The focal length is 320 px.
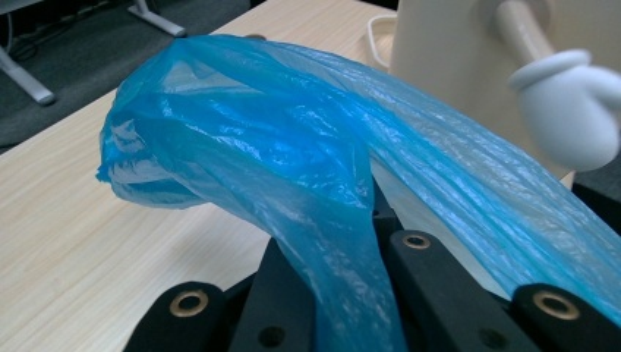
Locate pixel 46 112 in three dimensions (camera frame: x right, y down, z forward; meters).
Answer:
(-1.165, -0.282, 1.391)

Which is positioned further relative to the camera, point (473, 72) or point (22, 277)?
point (22, 277)

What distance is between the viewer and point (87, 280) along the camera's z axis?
299 mm

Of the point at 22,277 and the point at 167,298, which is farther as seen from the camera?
the point at 22,277

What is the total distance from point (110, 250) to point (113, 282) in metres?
0.037

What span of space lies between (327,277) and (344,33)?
1.939 ft

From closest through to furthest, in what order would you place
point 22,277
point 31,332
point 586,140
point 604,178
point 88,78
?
point 586,140
point 31,332
point 22,277
point 604,178
point 88,78

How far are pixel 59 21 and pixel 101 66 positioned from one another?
2.099 ft

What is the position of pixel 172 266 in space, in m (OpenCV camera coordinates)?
(-0.134, 0.087, 0.307)

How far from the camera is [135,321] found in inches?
10.89

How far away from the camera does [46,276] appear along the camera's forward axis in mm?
301

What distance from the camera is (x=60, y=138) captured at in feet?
1.366

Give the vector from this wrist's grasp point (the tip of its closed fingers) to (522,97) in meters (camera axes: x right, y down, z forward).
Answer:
(0.086, -0.043, 0.029)

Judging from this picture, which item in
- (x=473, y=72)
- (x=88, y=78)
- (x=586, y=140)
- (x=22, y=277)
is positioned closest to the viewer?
(x=586, y=140)

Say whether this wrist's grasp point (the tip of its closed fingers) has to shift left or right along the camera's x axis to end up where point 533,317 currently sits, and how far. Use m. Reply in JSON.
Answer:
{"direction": "right", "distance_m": 0.030}

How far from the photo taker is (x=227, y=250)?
0.318 metres

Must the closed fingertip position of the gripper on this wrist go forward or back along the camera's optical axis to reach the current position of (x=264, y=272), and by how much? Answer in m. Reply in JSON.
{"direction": "back", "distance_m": 0.045}

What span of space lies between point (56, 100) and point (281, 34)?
141.0 centimetres

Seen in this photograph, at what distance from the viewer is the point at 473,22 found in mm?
170

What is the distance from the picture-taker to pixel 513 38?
149 millimetres

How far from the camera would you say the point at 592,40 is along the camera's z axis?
0.485 ft

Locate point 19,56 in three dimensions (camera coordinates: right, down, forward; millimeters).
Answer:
(-1523, -627, 1658)

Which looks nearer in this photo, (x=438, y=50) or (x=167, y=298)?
(x=167, y=298)

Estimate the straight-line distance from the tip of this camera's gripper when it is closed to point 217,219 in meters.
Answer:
0.254

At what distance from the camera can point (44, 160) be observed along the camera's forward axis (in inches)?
15.49

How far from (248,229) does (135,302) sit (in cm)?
12.0

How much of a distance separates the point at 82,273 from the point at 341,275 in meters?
0.331
